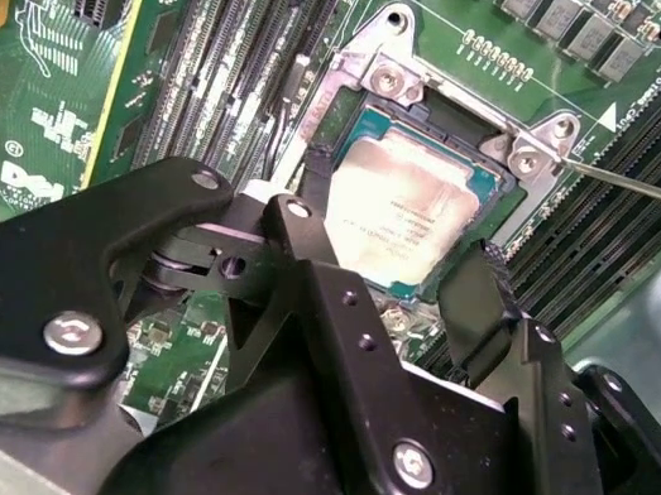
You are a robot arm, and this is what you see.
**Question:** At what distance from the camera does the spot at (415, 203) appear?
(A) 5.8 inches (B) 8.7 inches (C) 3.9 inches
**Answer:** A

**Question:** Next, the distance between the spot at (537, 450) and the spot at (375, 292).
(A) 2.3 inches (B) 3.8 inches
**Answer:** B

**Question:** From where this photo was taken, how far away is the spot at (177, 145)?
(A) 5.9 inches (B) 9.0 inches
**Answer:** A

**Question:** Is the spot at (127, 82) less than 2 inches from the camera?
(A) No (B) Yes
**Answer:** A

